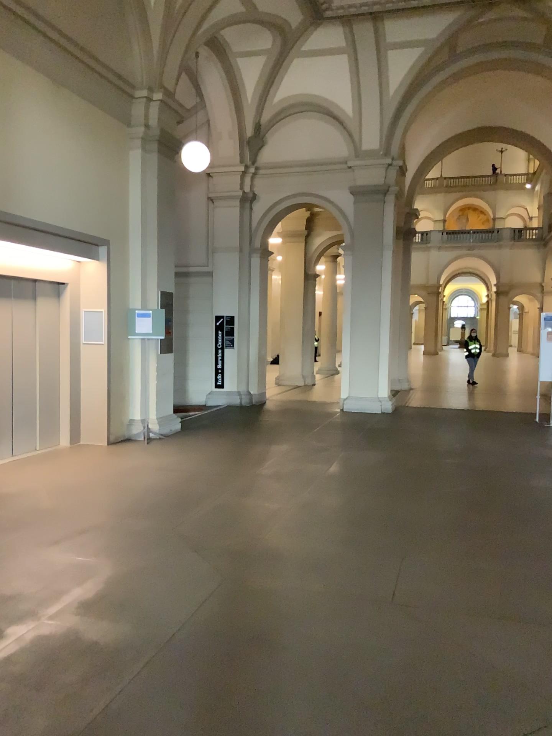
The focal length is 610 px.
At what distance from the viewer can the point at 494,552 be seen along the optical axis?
4266 mm

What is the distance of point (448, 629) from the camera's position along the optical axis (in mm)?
3186

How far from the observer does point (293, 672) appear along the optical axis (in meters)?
2.77

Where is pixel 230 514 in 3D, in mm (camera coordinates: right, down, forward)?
(-362, 1249, 4934)

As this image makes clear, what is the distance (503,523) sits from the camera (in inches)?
190

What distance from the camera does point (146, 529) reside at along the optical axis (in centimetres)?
455

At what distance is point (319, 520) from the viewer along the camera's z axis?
15.9 feet

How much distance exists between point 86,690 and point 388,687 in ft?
4.27

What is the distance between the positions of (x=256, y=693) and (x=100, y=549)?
190 centimetres

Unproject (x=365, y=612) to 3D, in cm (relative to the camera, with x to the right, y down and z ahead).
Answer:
(49, 138, 335)

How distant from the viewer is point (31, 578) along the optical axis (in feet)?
12.1

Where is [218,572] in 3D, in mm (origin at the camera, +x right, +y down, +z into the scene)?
(-354, 1335, 3844)

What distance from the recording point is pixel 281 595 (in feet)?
11.6

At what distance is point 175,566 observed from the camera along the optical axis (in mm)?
3916
